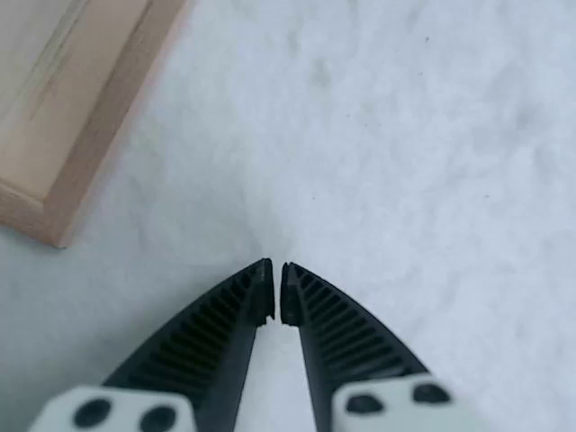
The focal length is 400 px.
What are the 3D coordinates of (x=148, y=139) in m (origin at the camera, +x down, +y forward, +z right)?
(-0.025, 0.133, -0.049)

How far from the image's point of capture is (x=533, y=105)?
142mm

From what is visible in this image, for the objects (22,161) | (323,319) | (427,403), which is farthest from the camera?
(22,161)

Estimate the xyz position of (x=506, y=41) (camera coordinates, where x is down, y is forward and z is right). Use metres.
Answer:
(-0.061, 0.142, 0.073)

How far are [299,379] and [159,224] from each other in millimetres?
68

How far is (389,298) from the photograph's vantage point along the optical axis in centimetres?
13.7

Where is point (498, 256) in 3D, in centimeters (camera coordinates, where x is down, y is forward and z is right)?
(1.4, 13.9, 6.8)

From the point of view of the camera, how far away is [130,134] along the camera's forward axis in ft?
0.43

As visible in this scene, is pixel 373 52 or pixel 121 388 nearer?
pixel 121 388

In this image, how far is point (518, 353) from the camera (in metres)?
0.14

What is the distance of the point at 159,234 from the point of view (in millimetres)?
132

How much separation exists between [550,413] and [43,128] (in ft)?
0.63

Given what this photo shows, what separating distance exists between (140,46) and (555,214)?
0.494ft

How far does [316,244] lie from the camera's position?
136 mm

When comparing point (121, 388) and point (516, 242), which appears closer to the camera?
point (121, 388)

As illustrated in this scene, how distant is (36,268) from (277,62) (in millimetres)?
103

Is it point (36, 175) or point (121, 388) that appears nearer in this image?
point (121, 388)

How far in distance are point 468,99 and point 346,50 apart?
0.04m

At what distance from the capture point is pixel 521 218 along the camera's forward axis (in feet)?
0.46

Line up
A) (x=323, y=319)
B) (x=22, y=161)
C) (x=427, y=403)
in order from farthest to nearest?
(x=22, y=161)
(x=323, y=319)
(x=427, y=403)

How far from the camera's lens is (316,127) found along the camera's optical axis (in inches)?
5.39

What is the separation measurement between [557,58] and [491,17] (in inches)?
1.09

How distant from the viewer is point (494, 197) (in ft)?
0.46
